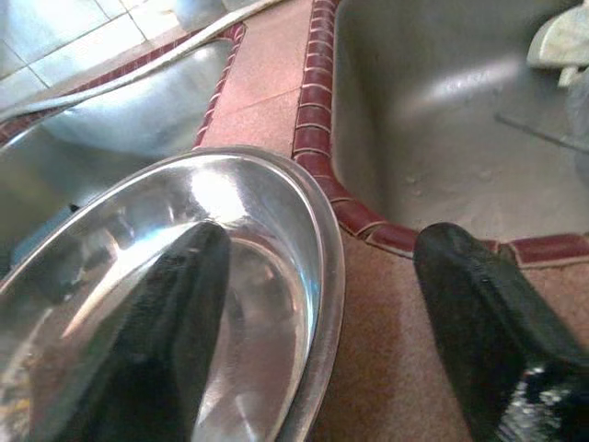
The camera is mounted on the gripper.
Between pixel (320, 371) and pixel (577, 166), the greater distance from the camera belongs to pixel (577, 166).
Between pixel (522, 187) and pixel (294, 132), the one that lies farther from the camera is pixel (522, 187).
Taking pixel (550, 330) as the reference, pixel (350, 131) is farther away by 6 inches.
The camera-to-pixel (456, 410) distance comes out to 3 inches.
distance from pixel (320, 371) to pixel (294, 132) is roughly 5 inches
